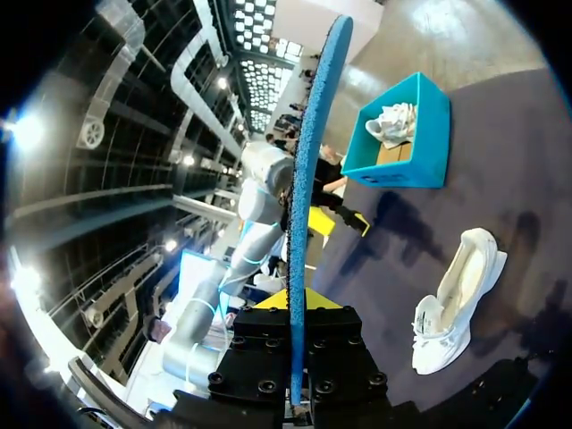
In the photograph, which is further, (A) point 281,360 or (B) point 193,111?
(B) point 193,111

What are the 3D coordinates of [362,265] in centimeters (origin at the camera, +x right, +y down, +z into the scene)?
(22.4, 16.1, 62.0)

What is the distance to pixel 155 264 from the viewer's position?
212.57 inches

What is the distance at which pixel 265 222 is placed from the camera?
0.502 meters

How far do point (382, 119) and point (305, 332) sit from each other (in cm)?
63.1

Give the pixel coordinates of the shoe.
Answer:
[456, 304]

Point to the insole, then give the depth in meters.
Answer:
(308,171), 0.062 meters

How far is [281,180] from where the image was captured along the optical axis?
365mm

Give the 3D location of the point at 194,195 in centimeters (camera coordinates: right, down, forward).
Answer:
(-417.0, -98.3, 668.4)

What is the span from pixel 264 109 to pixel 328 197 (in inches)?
320.44

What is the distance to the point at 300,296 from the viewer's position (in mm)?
73

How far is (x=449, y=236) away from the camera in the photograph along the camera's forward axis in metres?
0.319

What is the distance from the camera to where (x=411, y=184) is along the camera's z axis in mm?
454

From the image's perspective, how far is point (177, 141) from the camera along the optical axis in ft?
16.649

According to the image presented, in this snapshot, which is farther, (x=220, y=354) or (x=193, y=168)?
(x=193, y=168)

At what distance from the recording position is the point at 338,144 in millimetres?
3537

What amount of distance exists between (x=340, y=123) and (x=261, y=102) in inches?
186.25

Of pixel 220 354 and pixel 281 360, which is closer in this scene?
pixel 281 360

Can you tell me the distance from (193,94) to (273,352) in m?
6.990
